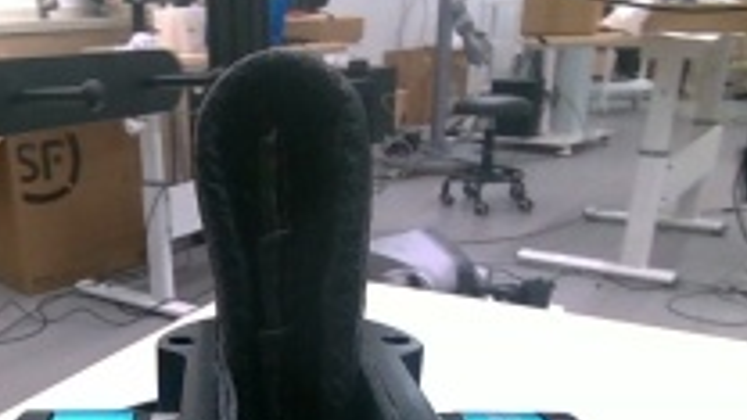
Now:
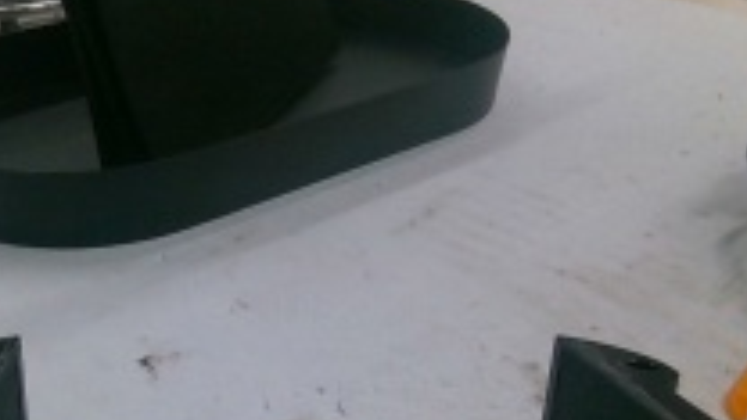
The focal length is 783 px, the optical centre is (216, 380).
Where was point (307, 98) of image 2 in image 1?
out of view
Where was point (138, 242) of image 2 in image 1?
out of view
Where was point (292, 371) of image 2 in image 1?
out of view
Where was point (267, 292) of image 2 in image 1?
out of view
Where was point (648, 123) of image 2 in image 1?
out of view
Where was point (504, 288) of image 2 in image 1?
out of view
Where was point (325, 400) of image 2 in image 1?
out of view
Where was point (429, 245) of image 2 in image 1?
out of view
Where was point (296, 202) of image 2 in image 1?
out of view
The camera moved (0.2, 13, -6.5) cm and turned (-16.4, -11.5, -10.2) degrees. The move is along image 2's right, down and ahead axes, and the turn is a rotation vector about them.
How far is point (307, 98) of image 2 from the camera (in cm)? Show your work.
Match in image 1: out of view, so can't triangulate
Depth ≈ 38.6 cm
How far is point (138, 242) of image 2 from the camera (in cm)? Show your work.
Match in image 1: out of view, so can't triangulate
Depth ≈ 28.6 cm
